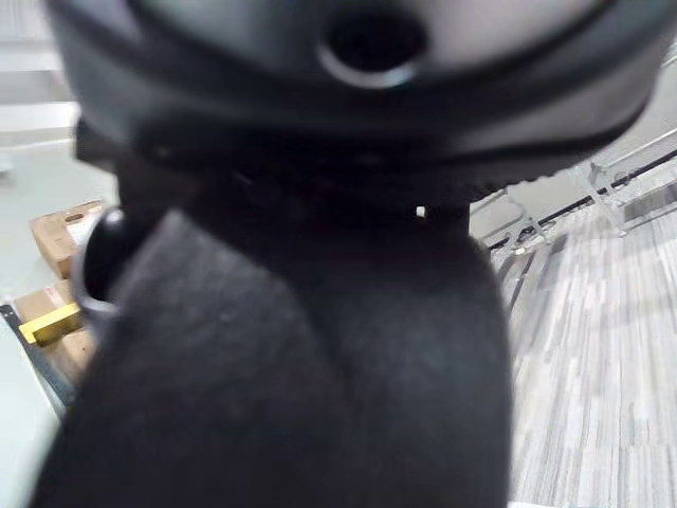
**Question:** What's the z-distance of the spot at [240, 133] from the camera?
**Answer:** Approx. 2.5 inches.

**Question:** What's the depth to the spot at [538, 487]?
**Answer:** Approx. 29.0 inches.

**Question:** What distance separates the spot at [188, 259] from the camera?
**Answer:** Approx. 2.6 inches.

